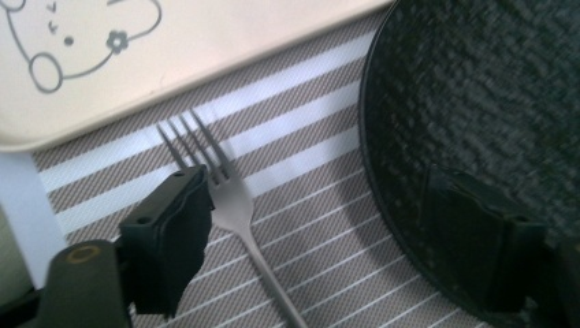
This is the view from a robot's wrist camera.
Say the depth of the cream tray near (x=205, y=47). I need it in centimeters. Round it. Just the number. 16
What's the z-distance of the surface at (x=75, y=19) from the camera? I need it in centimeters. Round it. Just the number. 15
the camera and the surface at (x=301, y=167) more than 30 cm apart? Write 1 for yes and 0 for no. 0
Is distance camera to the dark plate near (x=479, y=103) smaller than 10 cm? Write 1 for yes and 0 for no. 0
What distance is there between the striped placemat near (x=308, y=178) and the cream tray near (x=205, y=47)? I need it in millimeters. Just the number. 89
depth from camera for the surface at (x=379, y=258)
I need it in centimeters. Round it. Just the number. 16
